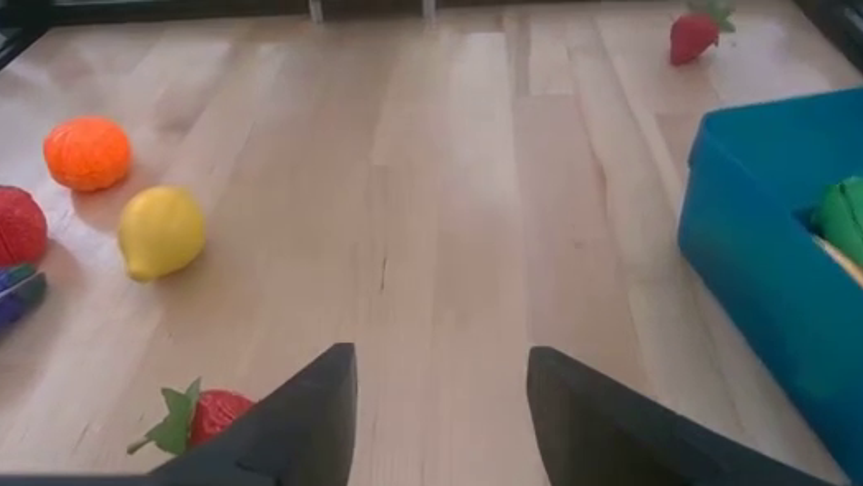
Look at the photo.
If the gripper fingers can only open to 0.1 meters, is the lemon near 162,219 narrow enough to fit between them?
yes
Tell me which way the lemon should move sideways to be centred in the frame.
right
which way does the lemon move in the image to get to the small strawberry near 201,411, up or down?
down
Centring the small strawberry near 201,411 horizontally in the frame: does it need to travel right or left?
right
